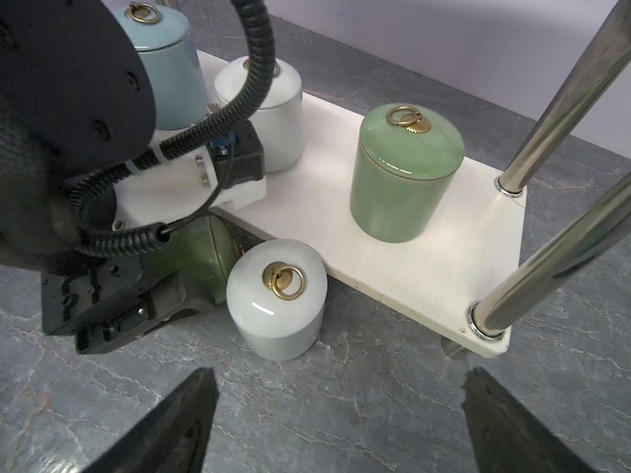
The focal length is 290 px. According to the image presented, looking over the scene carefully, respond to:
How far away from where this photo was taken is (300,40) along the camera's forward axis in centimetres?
59.8

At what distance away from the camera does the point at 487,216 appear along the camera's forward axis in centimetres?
28.4

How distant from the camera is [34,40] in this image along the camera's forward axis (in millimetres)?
74

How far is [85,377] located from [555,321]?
1.486ft

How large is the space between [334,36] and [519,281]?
0.616 metres

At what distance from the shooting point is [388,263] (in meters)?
0.253

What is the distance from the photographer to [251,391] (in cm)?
25.9

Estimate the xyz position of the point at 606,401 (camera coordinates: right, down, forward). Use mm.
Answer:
(274, 145, 259)

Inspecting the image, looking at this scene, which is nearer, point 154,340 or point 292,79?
point 292,79

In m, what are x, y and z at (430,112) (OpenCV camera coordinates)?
(0.091, -0.092, 0.218)

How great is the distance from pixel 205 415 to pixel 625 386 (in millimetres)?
385

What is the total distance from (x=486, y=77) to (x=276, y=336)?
0.561 m

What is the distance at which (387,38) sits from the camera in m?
0.550

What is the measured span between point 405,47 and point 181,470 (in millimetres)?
649

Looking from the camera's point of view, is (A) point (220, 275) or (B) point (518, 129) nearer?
(A) point (220, 275)

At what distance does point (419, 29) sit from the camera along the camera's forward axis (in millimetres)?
509

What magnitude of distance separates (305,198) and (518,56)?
1.515 ft

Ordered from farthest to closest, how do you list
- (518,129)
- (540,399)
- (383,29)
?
1. (383,29)
2. (518,129)
3. (540,399)

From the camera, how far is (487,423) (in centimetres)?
7.9

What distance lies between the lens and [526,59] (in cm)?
45.0

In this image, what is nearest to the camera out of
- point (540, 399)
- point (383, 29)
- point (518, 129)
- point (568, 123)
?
point (568, 123)

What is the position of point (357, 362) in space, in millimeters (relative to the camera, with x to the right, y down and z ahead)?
(41, 108, 273)

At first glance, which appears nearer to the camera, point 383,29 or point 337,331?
point 337,331
